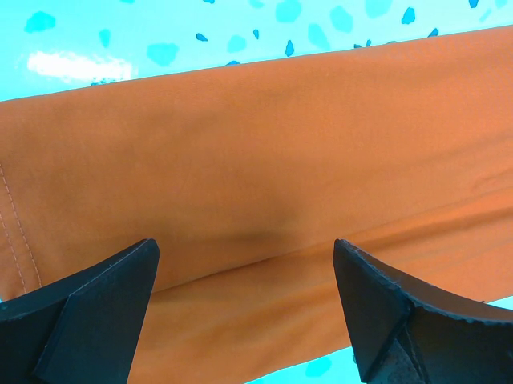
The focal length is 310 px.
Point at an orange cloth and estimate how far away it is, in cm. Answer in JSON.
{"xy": [377, 147], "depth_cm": 19.6}
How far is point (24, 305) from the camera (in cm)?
7.4
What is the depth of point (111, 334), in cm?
10.0
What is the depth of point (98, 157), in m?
0.158
